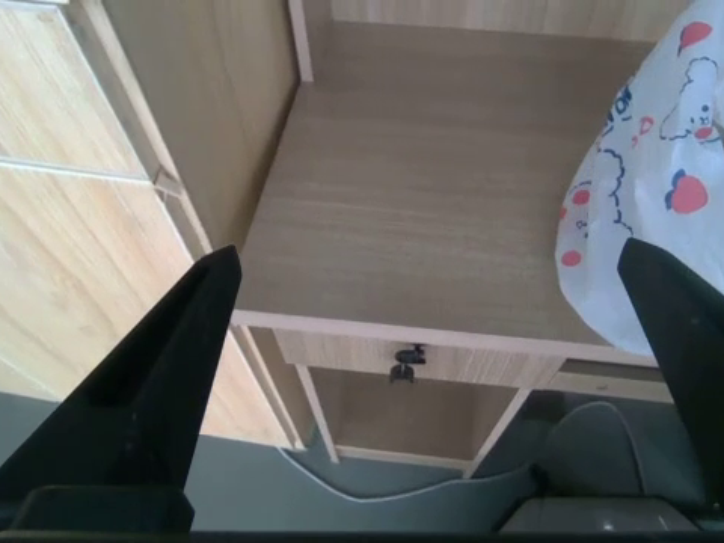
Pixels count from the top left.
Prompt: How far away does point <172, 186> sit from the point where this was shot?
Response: about 40.8 centimeters

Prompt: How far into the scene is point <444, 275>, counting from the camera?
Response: about 46.9 centimeters

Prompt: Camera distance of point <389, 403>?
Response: about 101.6 centimeters

